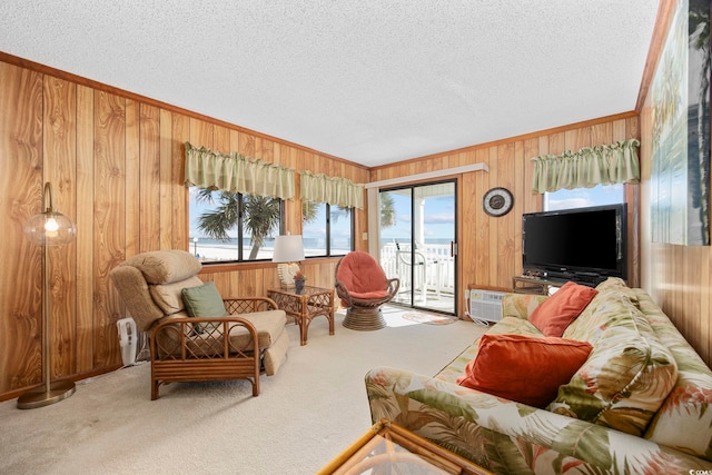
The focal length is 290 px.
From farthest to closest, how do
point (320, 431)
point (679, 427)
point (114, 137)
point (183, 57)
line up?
1. point (114, 137)
2. point (183, 57)
3. point (320, 431)
4. point (679, 427)

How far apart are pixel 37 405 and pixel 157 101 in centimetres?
260

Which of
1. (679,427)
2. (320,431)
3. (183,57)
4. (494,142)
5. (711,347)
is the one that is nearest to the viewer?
(679,427)

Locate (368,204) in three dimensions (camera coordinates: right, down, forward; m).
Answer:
(0.23, -0.59, 5.09)

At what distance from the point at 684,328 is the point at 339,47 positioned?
2465 millimetres

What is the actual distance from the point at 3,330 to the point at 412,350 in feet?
10.7

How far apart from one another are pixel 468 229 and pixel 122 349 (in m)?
4.12

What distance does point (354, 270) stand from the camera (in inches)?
160

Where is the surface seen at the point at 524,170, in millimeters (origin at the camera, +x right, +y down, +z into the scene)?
(2128, -843, 3635)

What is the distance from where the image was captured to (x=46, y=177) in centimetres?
225

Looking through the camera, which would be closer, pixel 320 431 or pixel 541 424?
pixel 541 424

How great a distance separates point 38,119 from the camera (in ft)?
7.25

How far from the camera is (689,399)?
691mm

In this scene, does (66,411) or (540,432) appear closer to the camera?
(540,432)

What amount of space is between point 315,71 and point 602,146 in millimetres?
3066

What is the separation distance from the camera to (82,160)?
7.89ft

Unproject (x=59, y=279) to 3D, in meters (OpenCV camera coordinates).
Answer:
(-2.36, 0.34, 2.29)

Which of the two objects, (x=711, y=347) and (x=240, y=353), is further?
(x=240, y=353)

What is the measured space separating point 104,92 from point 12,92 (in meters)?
0.55

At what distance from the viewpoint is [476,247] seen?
13.2 feet

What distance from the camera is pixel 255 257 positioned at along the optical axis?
146 inches

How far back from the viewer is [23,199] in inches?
84.9

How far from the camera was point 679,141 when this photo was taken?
1.19 metres
